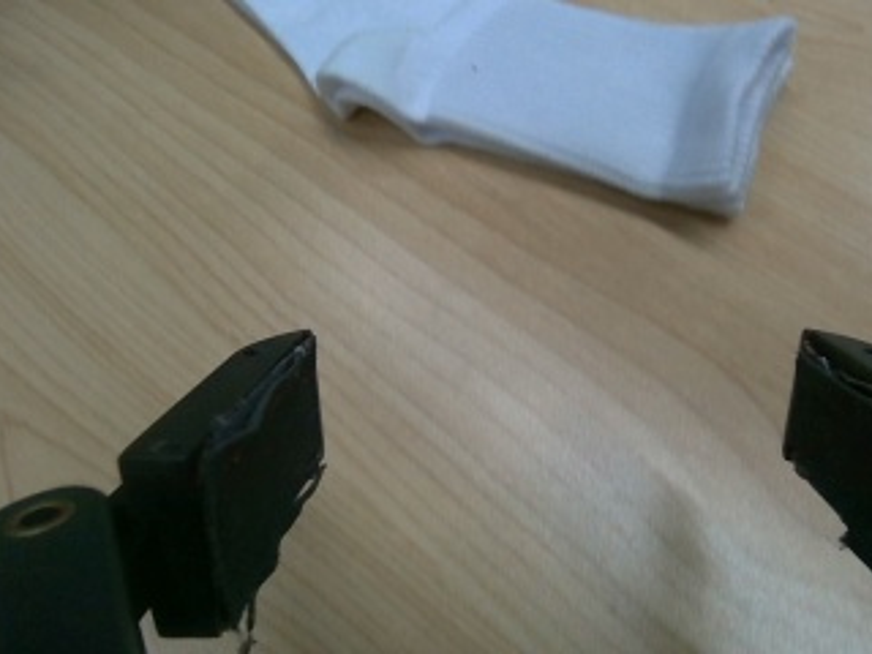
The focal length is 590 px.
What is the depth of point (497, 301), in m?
0.172
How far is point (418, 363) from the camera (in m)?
0.164
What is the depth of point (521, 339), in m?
0.165
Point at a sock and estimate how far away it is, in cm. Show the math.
Pixel: (603, 94)
Edge pixels: (308, 81), (764, 117)
Apparent span = √((764 - 308)² + (117 - 81)²) = 457 px
Actual span ≈ 14.7 cm
Distance = focal length · actual span / apparent span = 590 · 14.7 / 457 = 19.0 cm
